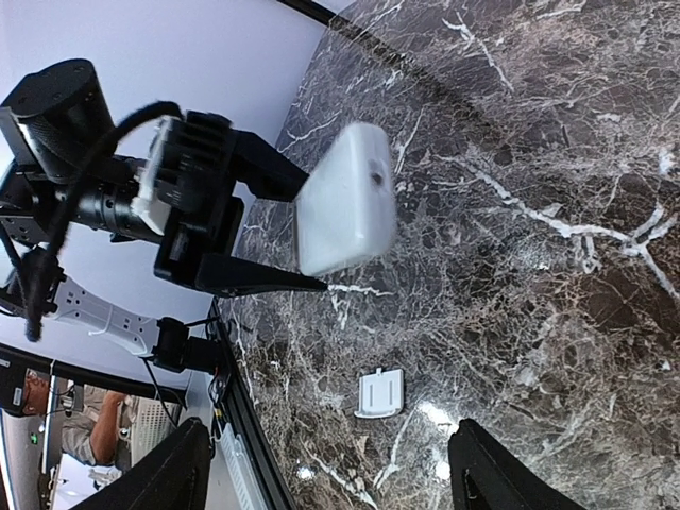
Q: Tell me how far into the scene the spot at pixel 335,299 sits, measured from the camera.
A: about 36.7cm
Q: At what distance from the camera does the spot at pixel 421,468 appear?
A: about 21.0cm
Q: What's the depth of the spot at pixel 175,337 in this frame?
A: about 58.6cm
